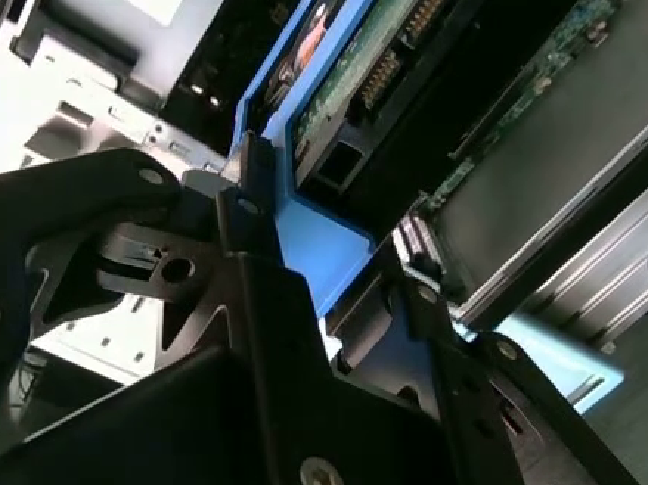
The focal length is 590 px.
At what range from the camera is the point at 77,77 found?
29.4 centimetres

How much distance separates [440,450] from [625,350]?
6.615 ft

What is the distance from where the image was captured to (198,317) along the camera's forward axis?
0.10m

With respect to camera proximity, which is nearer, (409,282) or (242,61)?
(409,282)

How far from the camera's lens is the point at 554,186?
392 millimetres

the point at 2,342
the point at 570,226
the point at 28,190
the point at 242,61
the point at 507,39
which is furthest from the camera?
the point at 242,61

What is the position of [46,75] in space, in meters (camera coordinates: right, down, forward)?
(-0.146, -0.088, 0.292)

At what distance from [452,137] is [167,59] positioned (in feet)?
0.74

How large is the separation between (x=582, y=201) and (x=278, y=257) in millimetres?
303

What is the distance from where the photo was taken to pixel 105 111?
304 millimetres

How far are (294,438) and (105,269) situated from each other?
0.167 ft

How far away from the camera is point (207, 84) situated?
1.363ft

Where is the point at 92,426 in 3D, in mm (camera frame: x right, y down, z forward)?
(-26, 21, 63)

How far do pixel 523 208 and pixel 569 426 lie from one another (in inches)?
12.62

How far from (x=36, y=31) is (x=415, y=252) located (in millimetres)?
270

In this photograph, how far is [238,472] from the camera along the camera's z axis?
68 mm

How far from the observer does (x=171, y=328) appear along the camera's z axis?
10.4cm

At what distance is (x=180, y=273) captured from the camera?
0.11 meters

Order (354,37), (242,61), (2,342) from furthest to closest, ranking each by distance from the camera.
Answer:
(242,61) > (354,37) > (2,342)

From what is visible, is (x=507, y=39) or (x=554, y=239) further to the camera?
(x=554, y=239)

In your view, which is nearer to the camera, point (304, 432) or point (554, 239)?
point (304, 432)

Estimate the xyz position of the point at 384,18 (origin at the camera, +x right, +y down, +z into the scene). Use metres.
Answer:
(0.013, -0.050, 0.131)

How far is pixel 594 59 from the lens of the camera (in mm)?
447
